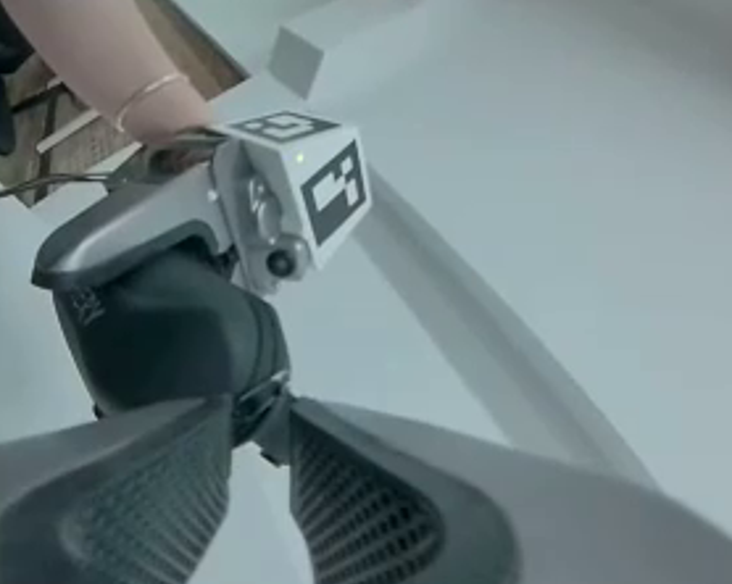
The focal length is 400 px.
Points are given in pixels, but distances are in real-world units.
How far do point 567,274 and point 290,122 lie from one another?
0.86m

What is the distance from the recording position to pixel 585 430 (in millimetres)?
856

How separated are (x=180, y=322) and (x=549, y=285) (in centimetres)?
91.1

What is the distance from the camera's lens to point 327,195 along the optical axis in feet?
0.77

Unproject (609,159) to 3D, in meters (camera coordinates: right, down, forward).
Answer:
(0.697, -0.335, 1.038)

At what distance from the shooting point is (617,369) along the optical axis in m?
0.81

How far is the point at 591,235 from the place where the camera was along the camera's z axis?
94.9cm

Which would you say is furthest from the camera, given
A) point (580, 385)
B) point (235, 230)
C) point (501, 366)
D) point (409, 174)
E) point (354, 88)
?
point (354, 88)

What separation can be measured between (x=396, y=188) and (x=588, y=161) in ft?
1.79

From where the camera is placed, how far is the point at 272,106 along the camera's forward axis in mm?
1330

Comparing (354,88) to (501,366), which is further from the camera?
(354,88)

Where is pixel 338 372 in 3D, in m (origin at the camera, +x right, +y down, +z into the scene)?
(-0.065, 0.199, 1.003)

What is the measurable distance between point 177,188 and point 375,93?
4.295 ft

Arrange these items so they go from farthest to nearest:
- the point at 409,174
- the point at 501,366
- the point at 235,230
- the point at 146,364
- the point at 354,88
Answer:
the point at 354,88, the point at 409,174, the point at 501,366, the point at 235,230, the point at 146,364

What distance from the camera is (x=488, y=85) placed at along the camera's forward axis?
123.2 cm

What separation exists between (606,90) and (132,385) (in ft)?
4.94

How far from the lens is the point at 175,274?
15.2 centimetres

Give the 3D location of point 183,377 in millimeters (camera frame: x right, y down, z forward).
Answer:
(-64, 33, 135)

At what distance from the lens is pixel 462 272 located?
101.0cm

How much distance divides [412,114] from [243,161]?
1.15m

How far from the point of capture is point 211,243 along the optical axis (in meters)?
0.20

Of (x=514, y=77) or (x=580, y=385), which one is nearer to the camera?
(x=580, y=385)

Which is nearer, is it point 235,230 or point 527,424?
point 235,230
